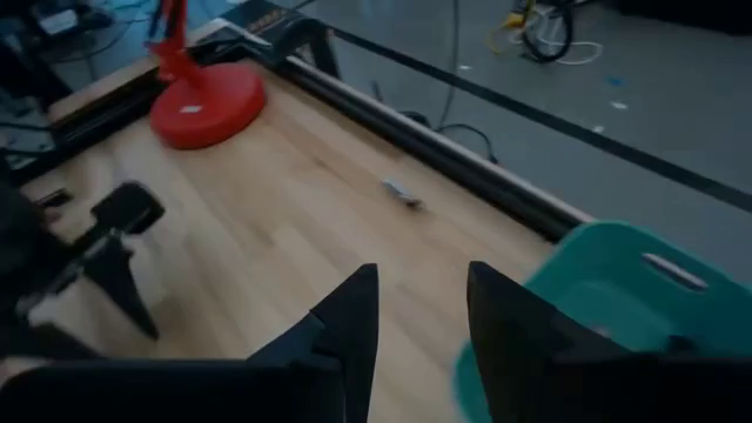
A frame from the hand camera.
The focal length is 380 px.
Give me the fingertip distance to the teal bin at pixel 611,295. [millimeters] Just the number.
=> 216
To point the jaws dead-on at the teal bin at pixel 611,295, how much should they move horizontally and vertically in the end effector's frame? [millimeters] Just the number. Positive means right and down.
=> (149, 89)
